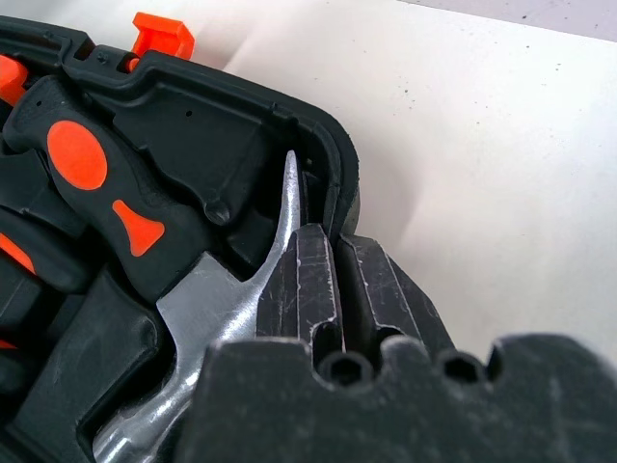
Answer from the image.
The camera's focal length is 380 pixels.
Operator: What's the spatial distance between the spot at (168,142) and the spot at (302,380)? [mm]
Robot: 102 mm
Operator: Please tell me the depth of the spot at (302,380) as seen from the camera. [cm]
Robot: 5.1 cm
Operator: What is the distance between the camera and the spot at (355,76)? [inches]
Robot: 6.4 in
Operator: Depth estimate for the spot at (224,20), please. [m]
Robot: 0.199 m
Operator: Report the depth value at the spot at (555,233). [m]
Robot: 0.122 m
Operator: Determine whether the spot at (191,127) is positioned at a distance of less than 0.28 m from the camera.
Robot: Yes
